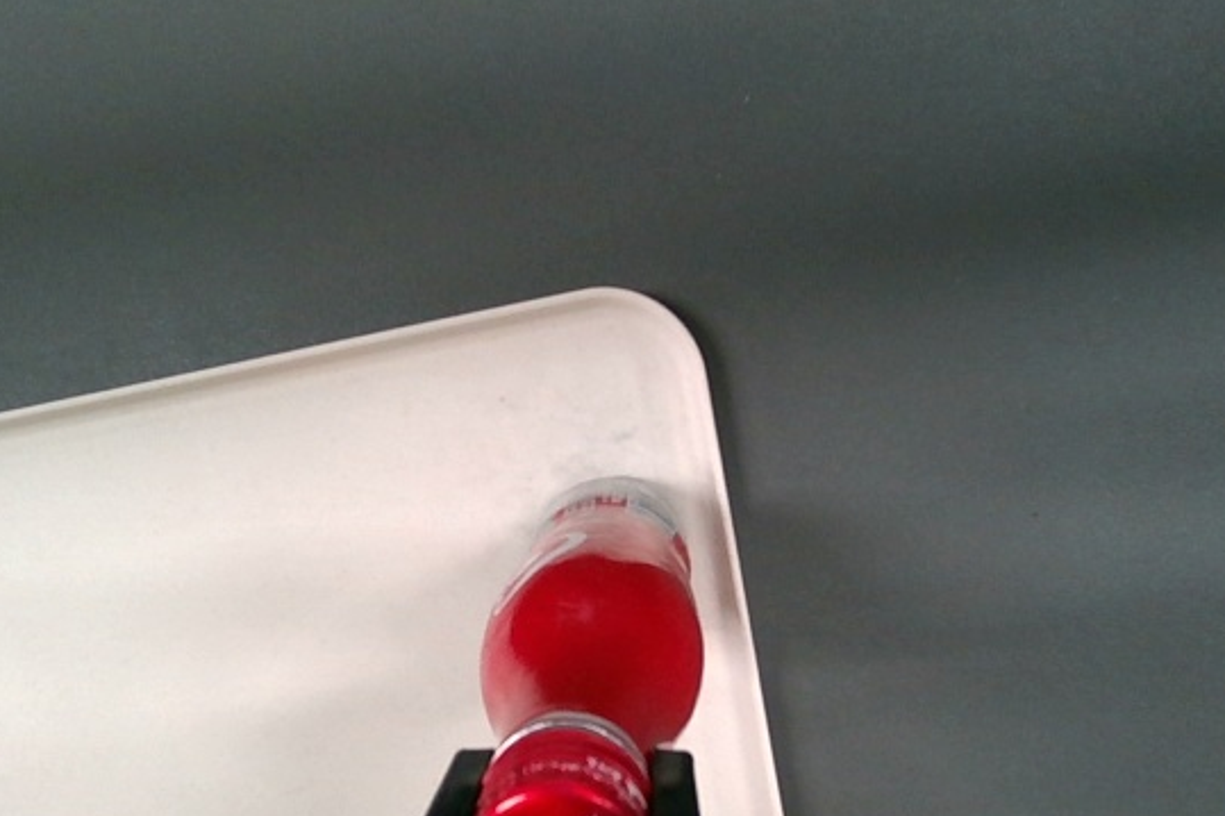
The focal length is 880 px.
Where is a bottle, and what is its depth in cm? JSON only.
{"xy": [592, 637], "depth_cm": 17.0}
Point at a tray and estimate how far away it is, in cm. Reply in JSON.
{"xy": [182, 608], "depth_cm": 32.5}
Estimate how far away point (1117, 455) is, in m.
0.289
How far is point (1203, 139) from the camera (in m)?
0.275
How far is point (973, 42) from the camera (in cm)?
27.7
